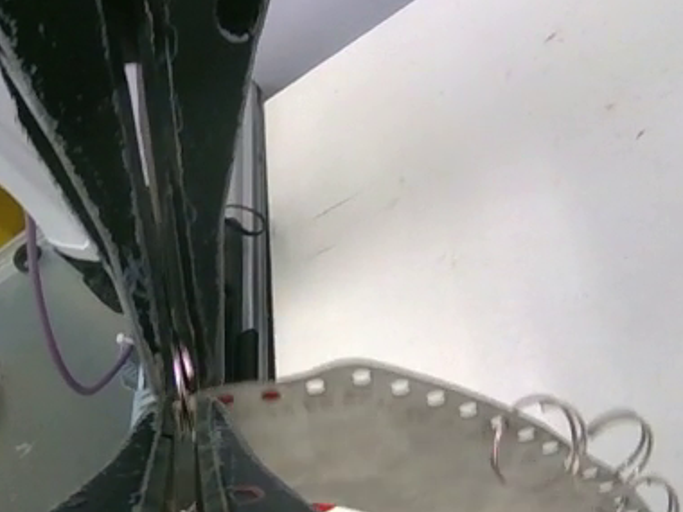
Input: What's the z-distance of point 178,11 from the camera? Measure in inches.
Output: 5.0
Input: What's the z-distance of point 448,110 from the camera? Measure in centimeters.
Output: 62.8
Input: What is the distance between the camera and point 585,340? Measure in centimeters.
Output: 44.6
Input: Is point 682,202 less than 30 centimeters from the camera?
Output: No
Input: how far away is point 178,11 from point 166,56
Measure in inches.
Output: 0.3
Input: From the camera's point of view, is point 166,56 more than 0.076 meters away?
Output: Yes
